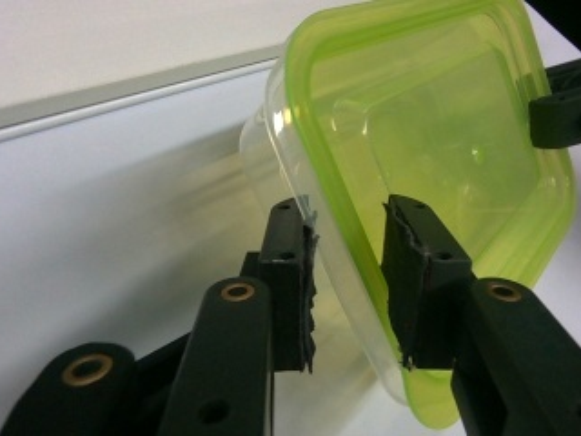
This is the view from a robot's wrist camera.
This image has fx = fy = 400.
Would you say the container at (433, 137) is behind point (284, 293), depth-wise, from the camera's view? yes
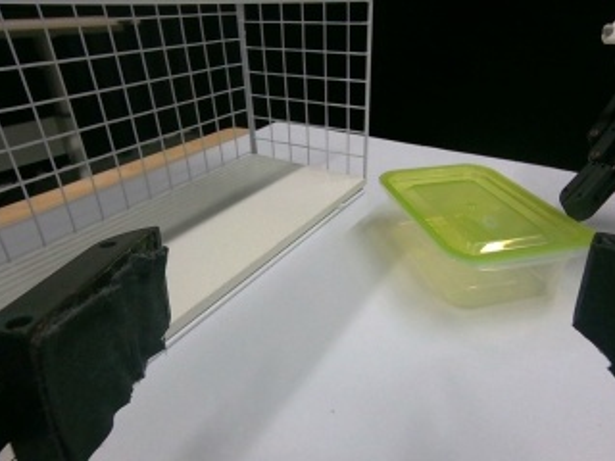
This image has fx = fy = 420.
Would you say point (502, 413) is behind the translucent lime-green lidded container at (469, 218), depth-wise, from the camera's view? no
